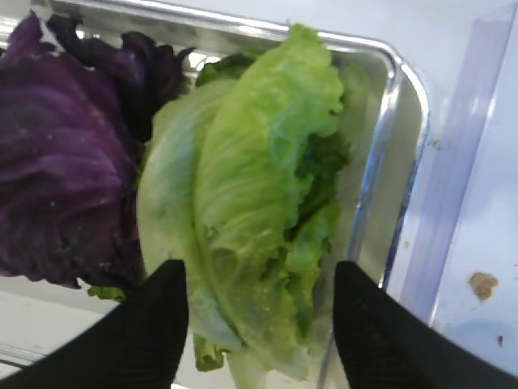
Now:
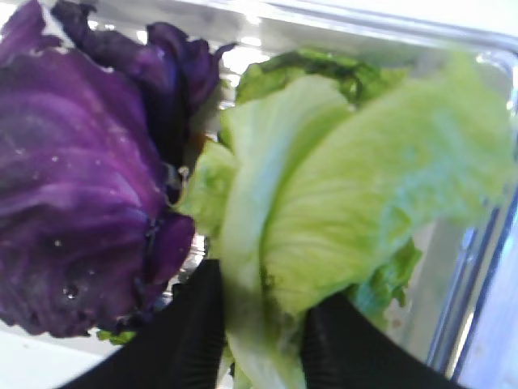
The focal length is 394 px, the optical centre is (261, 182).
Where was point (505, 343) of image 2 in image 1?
[427, 294]
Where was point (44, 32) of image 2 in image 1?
[41, 40]
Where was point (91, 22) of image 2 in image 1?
[78, 32]
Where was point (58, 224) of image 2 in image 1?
[52, 188]
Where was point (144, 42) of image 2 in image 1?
[120, 47]
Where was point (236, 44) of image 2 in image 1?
[195, 48]
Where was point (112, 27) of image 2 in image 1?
[98, 36]
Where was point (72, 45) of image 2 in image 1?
[63, 50]
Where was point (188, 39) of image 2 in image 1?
[156, 45]
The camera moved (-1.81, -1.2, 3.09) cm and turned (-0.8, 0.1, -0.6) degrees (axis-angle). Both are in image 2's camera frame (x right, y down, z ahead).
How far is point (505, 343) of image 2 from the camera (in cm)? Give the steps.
In image 1: (427, 294)
Lens distortion: small
With the camera's turn undone = (427, 294) rotated by (0.8, -0.1, 0.6) degrees = (424, 290)
Disparity in x = 424 - 505 = -81 px
Pixels from centre = 424 - 261 = 163 px
Depth = (focal length * move right - pixels from centre * move ahead) / disparity = (394 * (-1.81) - 163 * 3.09) / (-81) = (-713.14 - 503.67) / (-81) = -1216.81 / (-81) = 15.0 cm
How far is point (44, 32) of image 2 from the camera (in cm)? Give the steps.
In image 1: (41, 40)
Lens distortion: small
With the camera's turn undone = (41, 40) rotated by (0.8, -0.1, 0.6) degrees = (40, 31)
Disparity in x = 40 - 44 = -4 px, too small to triangulate
Estimated depth ~ 11.4 cm
